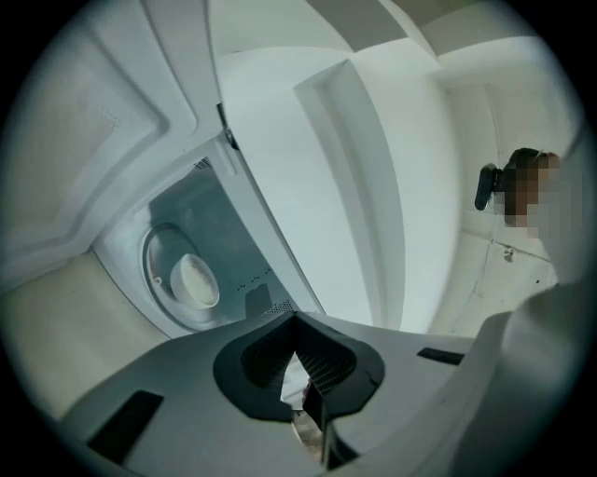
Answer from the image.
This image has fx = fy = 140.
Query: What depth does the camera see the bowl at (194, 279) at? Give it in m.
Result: 0.201 m
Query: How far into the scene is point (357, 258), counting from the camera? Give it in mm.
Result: 654 mm
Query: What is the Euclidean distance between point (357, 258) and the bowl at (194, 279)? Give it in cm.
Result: 65.1 cm
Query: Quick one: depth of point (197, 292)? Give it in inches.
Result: 7.6 in
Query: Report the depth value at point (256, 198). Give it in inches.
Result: 5.6 in
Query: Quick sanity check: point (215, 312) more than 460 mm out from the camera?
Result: no
